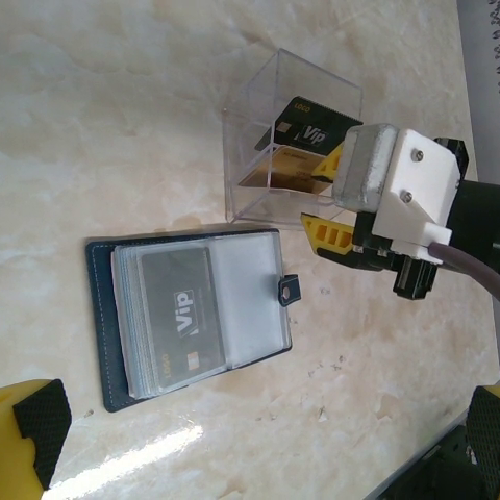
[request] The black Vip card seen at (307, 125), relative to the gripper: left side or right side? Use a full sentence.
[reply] In this image, the black Vip card seen at (307, 125) sits on the gripper's right.
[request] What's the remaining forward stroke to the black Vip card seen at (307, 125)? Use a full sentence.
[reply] To be level with the black Vip card seen at (307, 125), the gripper must still advance 10.3 inches.
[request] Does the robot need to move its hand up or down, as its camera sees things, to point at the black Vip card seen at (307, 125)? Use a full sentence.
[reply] To point straight at the black Vip card seen at (307, 125), the robot's hand shifts in its camera picture up.
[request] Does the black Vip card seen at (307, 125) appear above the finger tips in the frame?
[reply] Yes.
